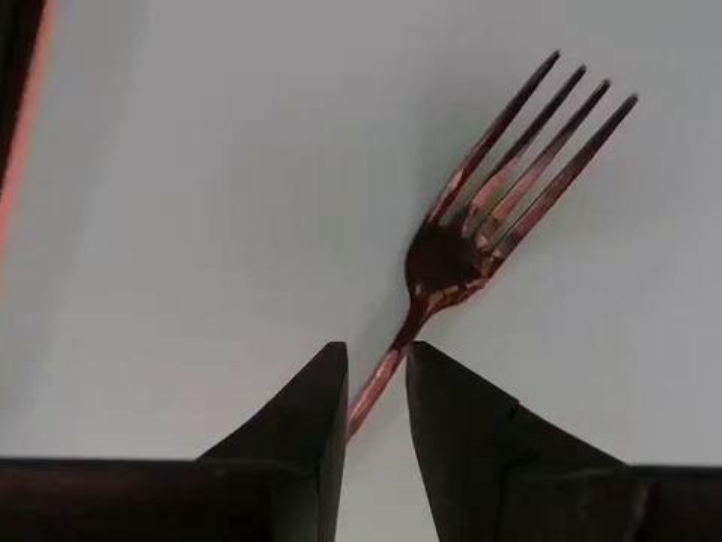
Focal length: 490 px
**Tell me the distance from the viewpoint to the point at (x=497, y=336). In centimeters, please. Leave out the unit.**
14.4

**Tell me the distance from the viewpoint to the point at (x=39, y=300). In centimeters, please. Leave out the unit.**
14.9

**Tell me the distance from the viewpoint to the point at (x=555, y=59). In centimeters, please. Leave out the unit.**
12.2

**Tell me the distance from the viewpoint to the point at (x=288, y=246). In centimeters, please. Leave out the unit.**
14.0

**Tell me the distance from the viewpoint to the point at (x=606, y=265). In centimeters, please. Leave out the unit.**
13.6

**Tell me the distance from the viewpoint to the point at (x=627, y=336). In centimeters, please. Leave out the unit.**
14.1

